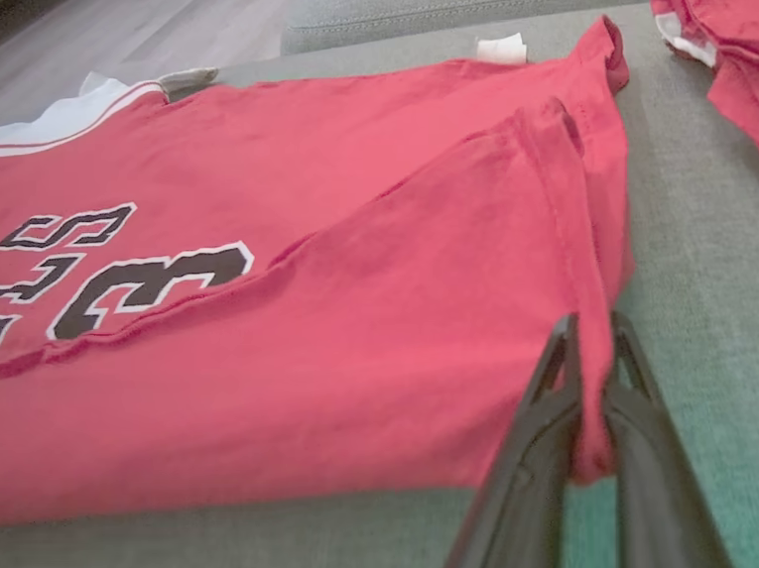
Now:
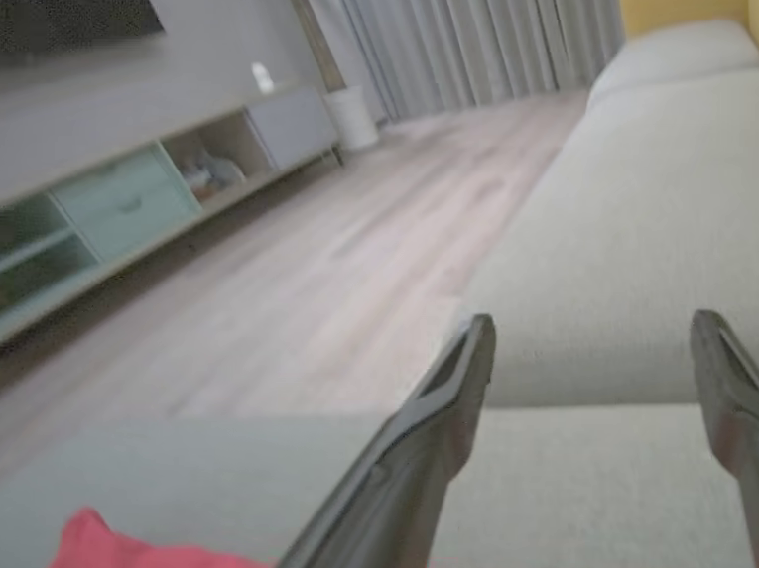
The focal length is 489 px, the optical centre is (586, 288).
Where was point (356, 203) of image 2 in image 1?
[145, 3]
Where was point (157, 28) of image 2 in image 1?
out of view
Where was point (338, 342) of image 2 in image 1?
hidden
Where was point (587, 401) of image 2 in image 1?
hidden
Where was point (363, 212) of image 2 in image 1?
[157, 11]
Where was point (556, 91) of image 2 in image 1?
out of view
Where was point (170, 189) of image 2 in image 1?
out of view
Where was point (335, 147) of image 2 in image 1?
out of view
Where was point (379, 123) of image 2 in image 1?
out of view
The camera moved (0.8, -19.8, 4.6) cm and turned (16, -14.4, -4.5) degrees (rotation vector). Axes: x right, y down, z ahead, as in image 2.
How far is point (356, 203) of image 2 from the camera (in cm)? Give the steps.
Match in image 1: (145, 3)
Lens distortion: too large to triangulate
Estimated depth ≈ 220.3 cm
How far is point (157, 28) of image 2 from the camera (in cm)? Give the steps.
Match in image 1: out of view, so can't triangulate
Estimated depth ≈ 208.6 cm
